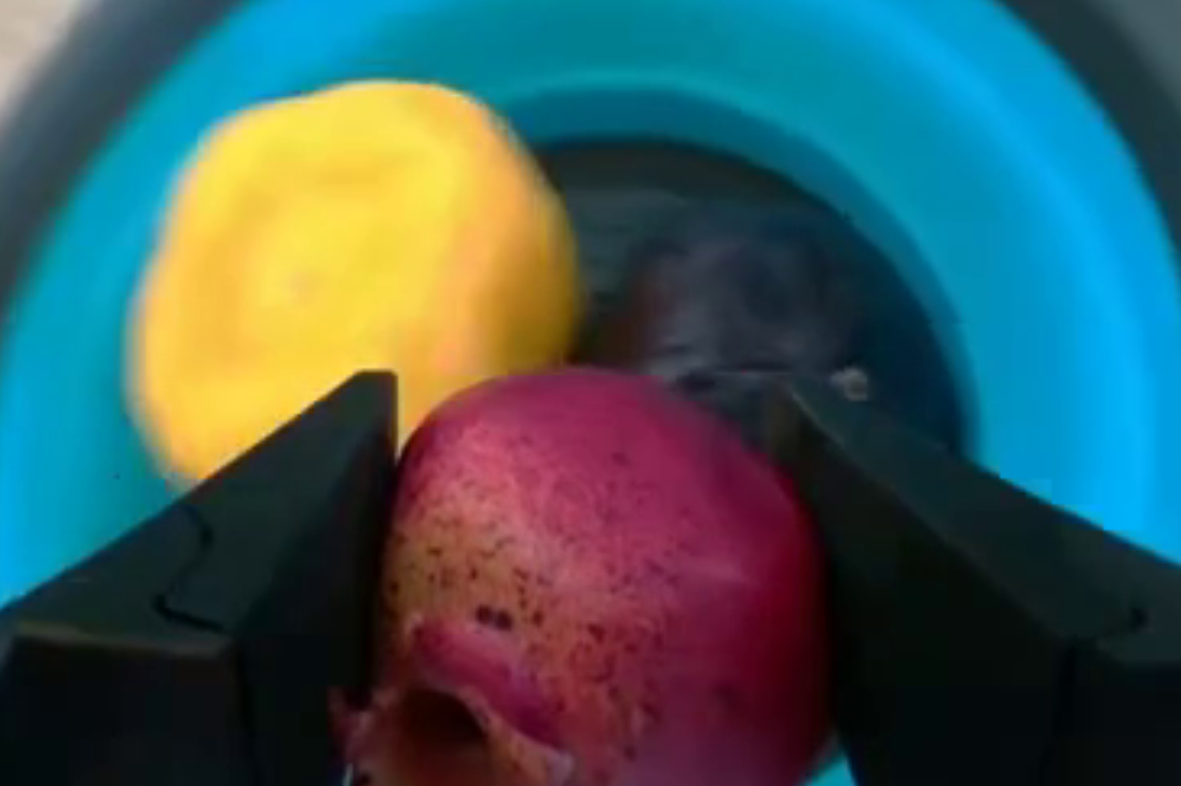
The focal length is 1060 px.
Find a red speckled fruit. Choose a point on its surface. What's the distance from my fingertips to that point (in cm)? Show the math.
Where the fingertips would meet: at (584, 421), depth: about 10.9 cm
Red speckled fruit: at (596, 593), depth: about 7.8 cm
Ahead = object depth - fingertip depth = 7.8 - 10.9 = -3.1 cm
Right of the fingertips: about -0.2 cm
Down from the fingertips: about 0.8 cm
Distance = sqrt(ahead^2 + right^2 + down^2) = sqrt((-3.1)^2 + (-0.2)^2 + 0.8^2) = 3.2 cm
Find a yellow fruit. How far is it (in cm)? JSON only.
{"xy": [357, 283], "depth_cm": 15.7}
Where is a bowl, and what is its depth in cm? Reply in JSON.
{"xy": [1001, 202], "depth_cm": 15.7}
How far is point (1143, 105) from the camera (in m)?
0.136
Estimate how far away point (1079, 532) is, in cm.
7.1
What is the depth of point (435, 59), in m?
0.196
